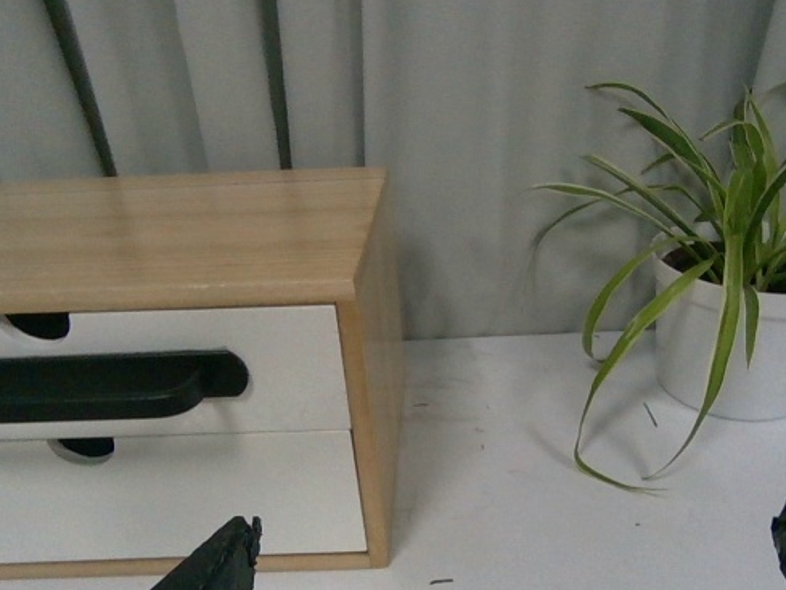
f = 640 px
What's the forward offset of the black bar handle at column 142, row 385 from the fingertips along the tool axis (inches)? approx. 8.0 in
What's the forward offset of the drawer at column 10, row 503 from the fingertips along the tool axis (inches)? approx. 8.9 in
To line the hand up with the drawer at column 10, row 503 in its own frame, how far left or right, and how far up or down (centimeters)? left by 27.7 cm; down by 19.9 cm
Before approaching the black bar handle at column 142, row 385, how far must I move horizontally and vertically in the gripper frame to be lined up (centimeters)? left by 16.0 cm; down by 9.8 cm
